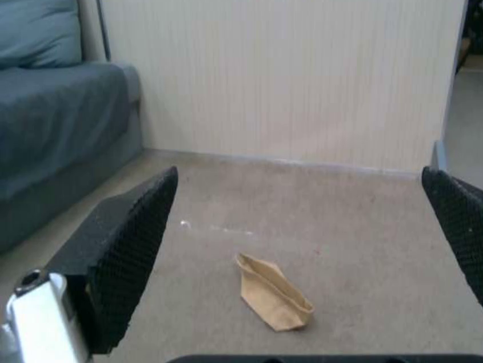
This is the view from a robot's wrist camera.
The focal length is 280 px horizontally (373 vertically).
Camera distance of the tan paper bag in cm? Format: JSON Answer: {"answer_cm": 58.9}
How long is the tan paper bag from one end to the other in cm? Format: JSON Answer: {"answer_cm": 21.0}
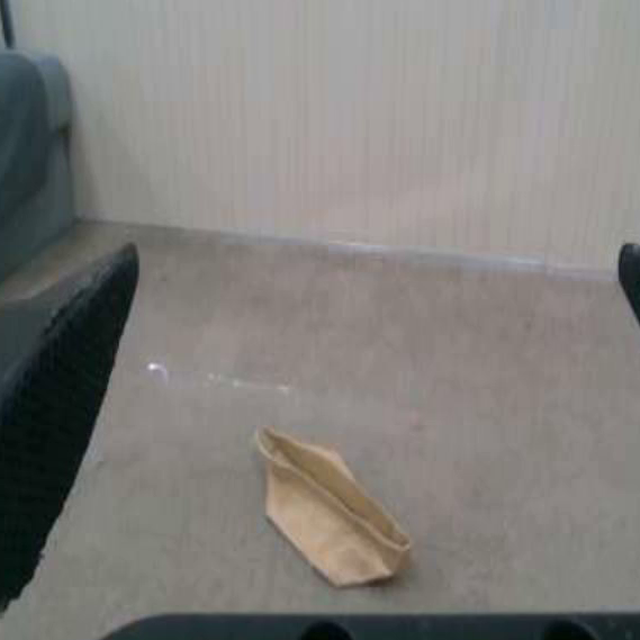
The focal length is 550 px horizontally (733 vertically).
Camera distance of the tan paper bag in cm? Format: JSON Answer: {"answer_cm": 58.8}
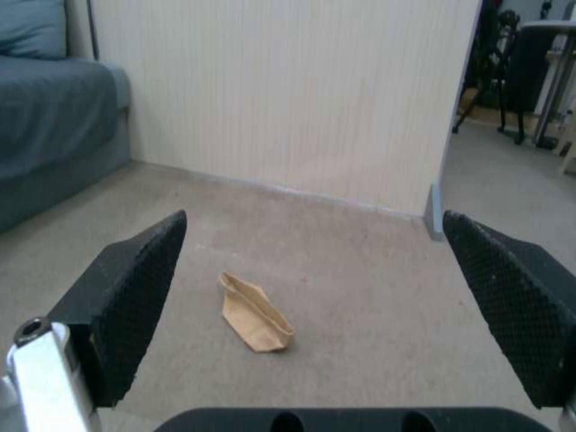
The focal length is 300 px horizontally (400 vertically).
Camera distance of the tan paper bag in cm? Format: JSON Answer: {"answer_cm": 60.8}
